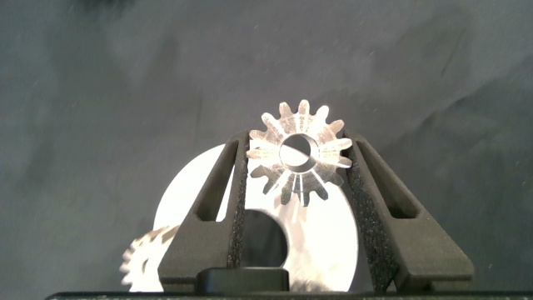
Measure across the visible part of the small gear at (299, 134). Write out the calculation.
Real size: about 3.7 cm
Opposite edges: (298, 194), (301, 100)
Apparent size = sqrt((301 - 298)^2 + (194 - 100)^2) = 94 px
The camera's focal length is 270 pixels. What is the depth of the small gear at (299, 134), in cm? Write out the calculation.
Depth = focal length * real size / apparent size = 270 * 3.7 / 94 = 10.6 cm
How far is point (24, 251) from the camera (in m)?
0.209
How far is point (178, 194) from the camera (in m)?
0.184
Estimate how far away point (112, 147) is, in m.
0.198
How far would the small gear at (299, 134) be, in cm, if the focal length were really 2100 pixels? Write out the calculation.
Depth = focal length * real size / apparent size = 2100 * 3.7 / 94 = 82.7 cm
